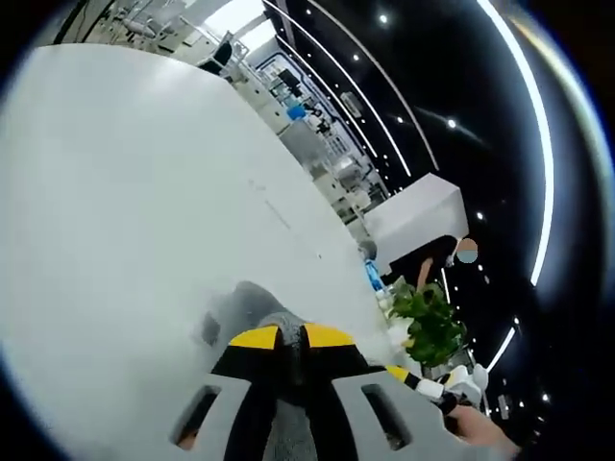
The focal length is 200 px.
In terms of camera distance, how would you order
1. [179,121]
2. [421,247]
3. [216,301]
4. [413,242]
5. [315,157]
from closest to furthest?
1. [216,301]
2. [179,121]
3. [421,247]
4. [315,157]
5. [413,242]

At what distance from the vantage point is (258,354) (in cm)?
7.6

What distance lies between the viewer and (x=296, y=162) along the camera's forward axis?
86.1cm

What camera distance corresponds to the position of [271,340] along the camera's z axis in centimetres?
8.9

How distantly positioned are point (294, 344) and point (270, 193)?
35.0cm

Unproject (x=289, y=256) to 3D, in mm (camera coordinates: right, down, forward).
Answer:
(-18, 39, 338)

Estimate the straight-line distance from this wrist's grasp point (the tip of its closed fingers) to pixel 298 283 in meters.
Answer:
0.189

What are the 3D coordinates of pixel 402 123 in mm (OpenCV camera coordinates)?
(2297, -2492, 3696)

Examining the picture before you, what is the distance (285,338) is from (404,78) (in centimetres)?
407.0

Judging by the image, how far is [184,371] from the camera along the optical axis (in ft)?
0.325

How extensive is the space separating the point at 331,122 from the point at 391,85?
2.820m

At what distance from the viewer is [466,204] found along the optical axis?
9.637ft

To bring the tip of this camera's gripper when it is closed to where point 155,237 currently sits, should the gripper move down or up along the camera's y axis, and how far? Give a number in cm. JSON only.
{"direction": "up", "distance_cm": 4.7}

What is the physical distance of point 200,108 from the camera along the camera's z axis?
0.335m

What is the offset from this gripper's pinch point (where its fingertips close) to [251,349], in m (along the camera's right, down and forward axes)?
(-0.020, 0.002, -0.045)

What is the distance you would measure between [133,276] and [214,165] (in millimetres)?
222

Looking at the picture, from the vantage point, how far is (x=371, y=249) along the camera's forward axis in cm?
103.8

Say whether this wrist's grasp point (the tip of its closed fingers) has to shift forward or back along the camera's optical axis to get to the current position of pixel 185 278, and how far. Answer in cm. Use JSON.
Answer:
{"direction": "forward", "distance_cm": 2.5}

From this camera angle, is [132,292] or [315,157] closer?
[132,292]

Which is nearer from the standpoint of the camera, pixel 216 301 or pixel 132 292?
pixel 132 292

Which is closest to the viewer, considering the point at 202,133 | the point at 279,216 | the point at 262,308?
the point at 262,308

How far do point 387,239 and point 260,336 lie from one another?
341.6 centimetres

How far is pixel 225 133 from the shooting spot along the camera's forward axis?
1.248 ft

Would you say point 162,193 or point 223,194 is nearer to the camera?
point 162,193

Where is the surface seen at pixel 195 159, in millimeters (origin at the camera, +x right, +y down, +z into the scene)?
(-146, -102, 243)

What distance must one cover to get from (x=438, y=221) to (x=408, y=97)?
2.351m

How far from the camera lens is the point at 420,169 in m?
4.230
